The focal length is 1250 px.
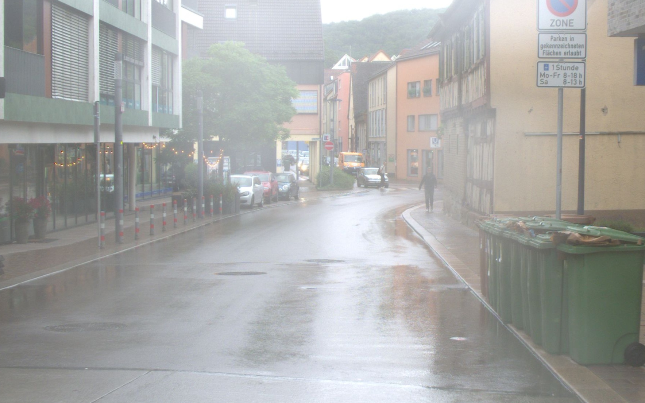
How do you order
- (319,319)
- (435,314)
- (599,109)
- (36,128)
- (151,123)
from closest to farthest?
(319,319) < (435,314) < (36,128) < (599,109) < (151,123)

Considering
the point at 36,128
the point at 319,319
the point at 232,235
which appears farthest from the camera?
the point at 232,235

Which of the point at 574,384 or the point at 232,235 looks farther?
the point at 232,235

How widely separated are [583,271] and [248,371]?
114 inches

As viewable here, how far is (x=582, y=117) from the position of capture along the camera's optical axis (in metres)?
30.0

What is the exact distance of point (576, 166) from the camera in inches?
1184

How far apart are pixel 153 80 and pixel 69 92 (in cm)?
1141

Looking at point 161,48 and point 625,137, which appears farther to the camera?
point 161,48

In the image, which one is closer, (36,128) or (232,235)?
(36,128)

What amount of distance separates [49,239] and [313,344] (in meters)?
21.9

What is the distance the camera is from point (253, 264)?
73.2 feet

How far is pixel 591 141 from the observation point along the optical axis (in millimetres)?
29973

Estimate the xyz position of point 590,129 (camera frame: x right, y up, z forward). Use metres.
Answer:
(6.42, 1.71, 29.90)

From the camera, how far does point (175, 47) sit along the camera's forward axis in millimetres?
44905

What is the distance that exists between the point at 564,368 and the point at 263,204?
145ft

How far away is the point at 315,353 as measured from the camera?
11.3 meters

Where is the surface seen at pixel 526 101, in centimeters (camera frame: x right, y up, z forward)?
(489, 237, 2998)

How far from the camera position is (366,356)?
37.0 feet

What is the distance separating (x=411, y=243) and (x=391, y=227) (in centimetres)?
32

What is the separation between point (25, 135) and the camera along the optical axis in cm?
2681

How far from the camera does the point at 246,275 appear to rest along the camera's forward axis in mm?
20017

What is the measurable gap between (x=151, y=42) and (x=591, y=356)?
3257 centimetres

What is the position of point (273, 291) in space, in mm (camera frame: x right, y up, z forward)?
(-683, -1238, 17259)
